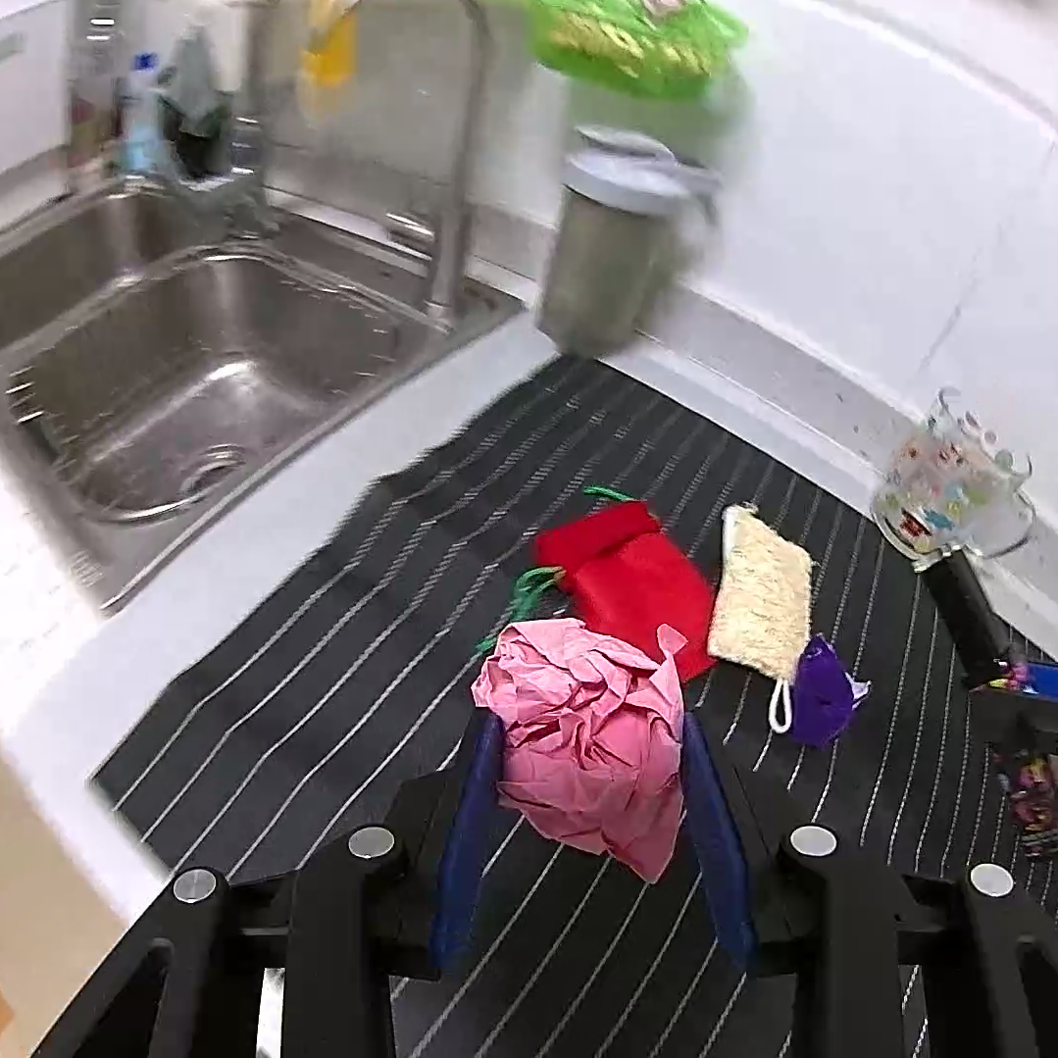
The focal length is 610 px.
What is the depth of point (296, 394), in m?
0.53
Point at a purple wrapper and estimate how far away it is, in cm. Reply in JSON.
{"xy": [821, 692], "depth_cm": 28.0}
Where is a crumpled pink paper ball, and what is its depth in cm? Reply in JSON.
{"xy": [595, 741], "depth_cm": 11.8}
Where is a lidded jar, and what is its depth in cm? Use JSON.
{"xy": [615, 241], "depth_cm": 36.9}
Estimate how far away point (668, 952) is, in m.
0.22
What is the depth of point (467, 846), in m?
0.09
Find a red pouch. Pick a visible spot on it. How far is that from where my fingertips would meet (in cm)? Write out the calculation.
Where the fingertips would meet: pixel (590, 737), depth ≈ 13.1 cm
Red pouch: pixel (634, 575), depth ≈ 31.4 cm
Ahead = object depth - fingertip depth = 31.4 - 13.1 = 18.3 cm
Right of the fingertips ≈ 2.3 cm
Down from the fingertips ≈ -3.7 cm
Total distance = sqrt(ahead^2 + right^2 + down^2) = sqrt(18.3^2 + 2.3^2 + (-3.7)^2) = 18.8 cm
